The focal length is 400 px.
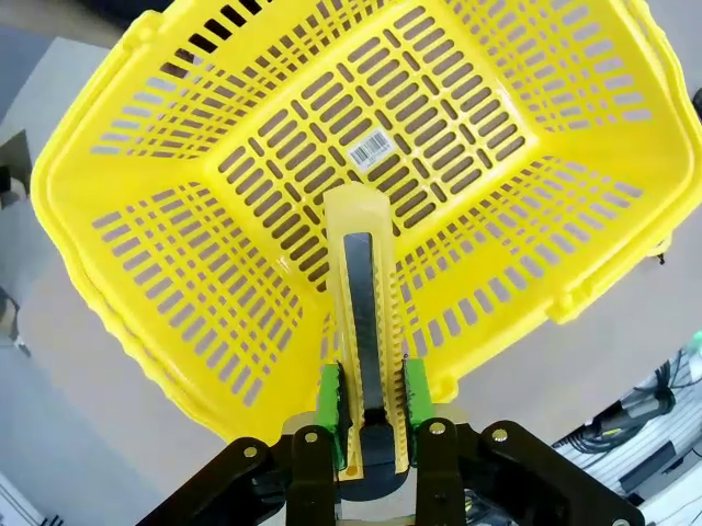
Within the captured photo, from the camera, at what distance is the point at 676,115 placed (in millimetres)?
155

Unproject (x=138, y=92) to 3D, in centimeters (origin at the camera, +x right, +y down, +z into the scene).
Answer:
(-12.5, -10.3, 19.7)

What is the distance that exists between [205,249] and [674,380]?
0.809 meters

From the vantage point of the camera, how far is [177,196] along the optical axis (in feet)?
1.020

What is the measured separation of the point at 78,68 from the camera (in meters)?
1.156

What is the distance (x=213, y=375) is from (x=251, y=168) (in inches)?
7.93

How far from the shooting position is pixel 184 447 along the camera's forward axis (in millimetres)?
490

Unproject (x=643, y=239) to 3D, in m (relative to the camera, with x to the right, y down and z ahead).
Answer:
(0.159, -0.015, 0.175)

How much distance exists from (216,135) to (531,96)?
0.276 m

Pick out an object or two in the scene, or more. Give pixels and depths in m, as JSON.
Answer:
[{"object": "barcode sticker", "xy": [375, 146], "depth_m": 0.345}, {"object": "yellow-and-black knife", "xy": [362, 285], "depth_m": 0.127}]

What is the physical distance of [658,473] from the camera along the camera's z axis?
25.18 inches

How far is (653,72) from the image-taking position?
0.150 m

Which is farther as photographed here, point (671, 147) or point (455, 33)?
point (455, 33)

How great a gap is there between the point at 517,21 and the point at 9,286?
220.8cm

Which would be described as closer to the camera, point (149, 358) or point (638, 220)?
point (638, 220)

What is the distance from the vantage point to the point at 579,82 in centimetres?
22.0

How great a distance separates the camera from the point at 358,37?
0.316m
